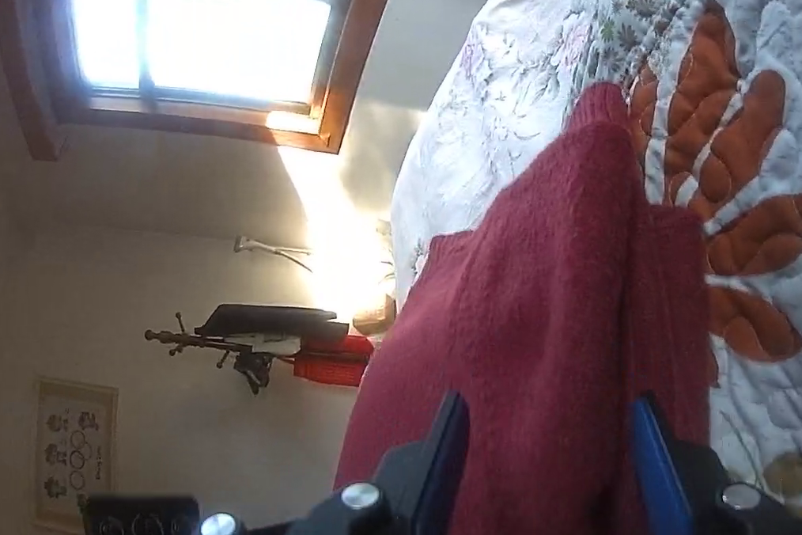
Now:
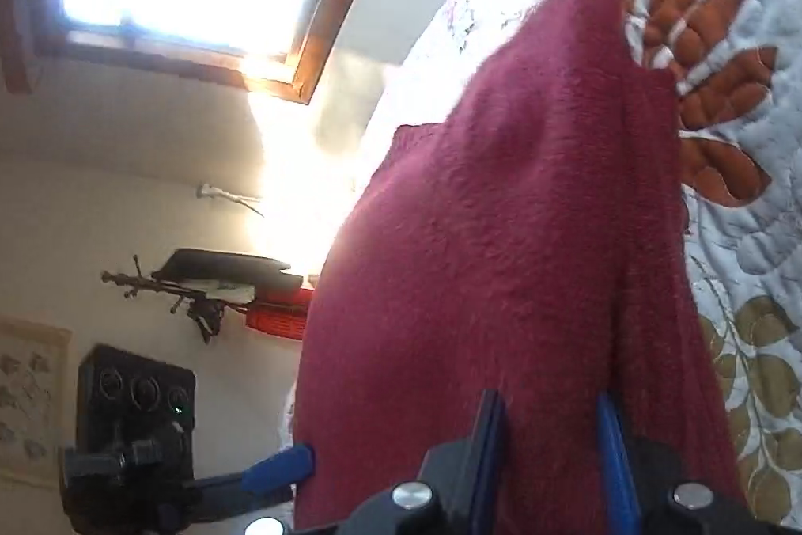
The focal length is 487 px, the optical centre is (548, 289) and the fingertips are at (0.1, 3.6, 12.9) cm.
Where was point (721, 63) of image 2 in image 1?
[752, 205]
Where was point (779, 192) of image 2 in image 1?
out of view
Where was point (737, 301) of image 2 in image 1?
[767, 456]
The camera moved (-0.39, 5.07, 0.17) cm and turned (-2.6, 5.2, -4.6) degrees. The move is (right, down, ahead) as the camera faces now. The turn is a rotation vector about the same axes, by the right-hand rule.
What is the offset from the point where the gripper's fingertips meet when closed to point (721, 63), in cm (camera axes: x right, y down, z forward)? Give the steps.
Same point in image 1: (752, 205)
Lens distortion: too large to triangulate
Depth by eye ≈ 15.6 cm
Right of the camera ≈ 6.3 cm
Down from the camera ≈ -8.2 cm
Offset = (right, down, depth) − fingertips = (6.3, -8.2, 15.6) − (0.1, 3.6, 12.9) = (6.2, -11.8, 2.7) cm
If I closed now, would that point be between the fingertips? no
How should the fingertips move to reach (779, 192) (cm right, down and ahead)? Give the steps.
Same point in image 1: out of view, so can't triangulate
Depth by eye ≈ 14.1 cm
Right of the camera ≈ 7.4 cm
Down from the camera ≈ -3.1 cm
Offset = (right, down, depth) − fingertips = (7.4, -3.1, 14.1) − (0.1, 3.6, 12.9) = (7.3, -6.7, 1.2) cm
If I closed now, would that point be between the fingertips? no
